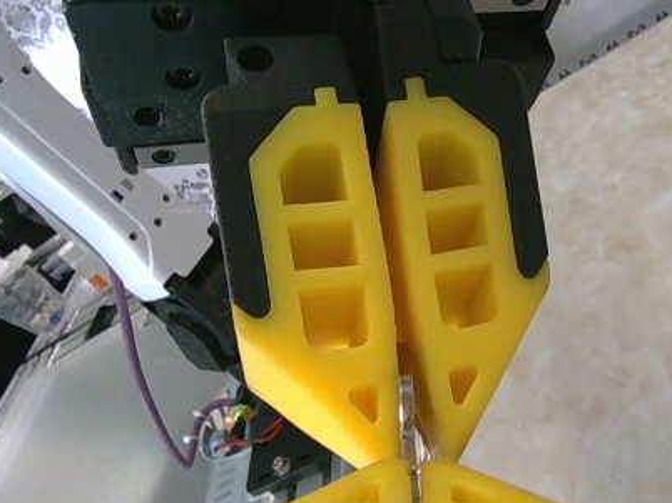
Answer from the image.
At what distance from the camera does the surface at (x=569, y=161) appear? Give it in mm.
Its depth is about 534 mm.

how far the surface at (x=301, y=241) from the surface at (x=569, y=161)
Give it in mm.
~475 mm

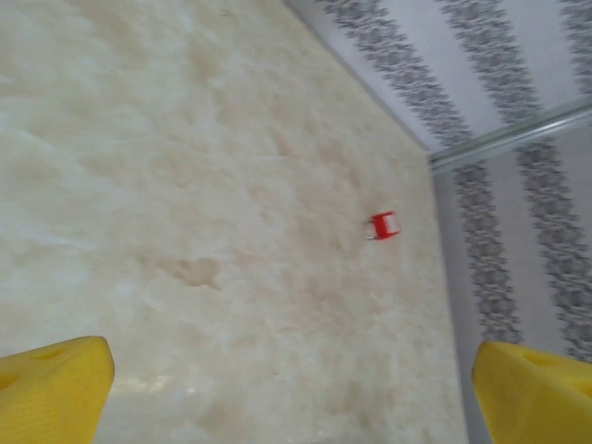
At what distance from the camera does the surface at (x=34, y=336) appear? Give it in mm.
Its depth is about 212 mm.

how far the surface at (x=228, y=309) from the surface at (x=96, y=166)
Give it in mm.
~157 mm

